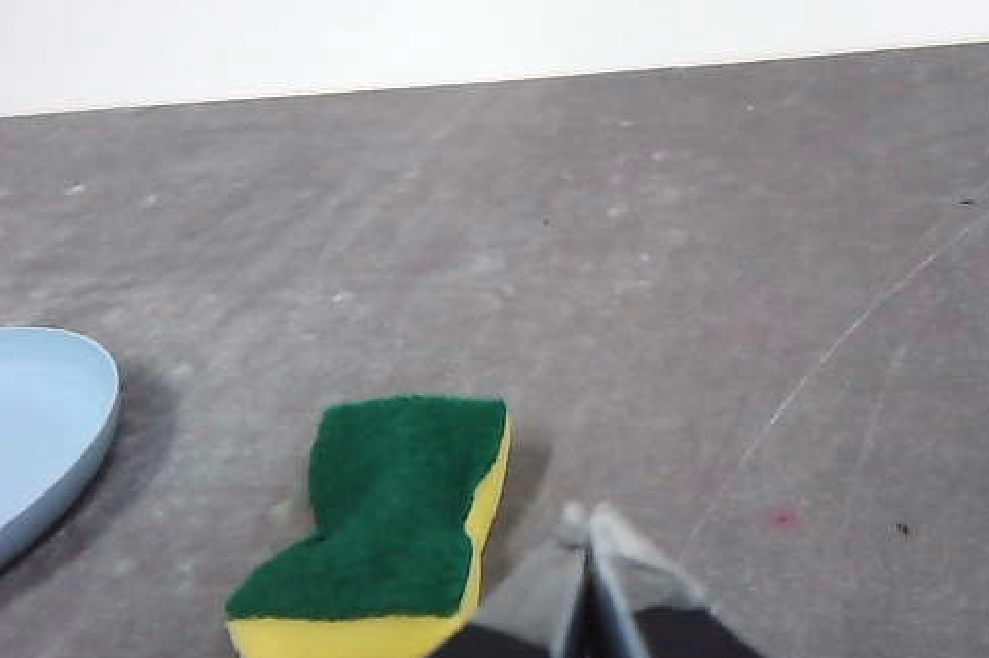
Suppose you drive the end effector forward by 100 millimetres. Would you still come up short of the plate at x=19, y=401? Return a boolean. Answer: True
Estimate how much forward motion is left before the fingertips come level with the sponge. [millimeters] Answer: 97 millimetres
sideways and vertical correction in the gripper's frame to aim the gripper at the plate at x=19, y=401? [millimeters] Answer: Left by 253 millimetres and down by 96 millimetres
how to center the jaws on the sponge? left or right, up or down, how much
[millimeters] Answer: Left by 61 millimetres and down by 79 millimetres
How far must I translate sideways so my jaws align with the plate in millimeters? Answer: Left by 253 millimetres
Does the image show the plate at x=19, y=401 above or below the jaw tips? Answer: Above
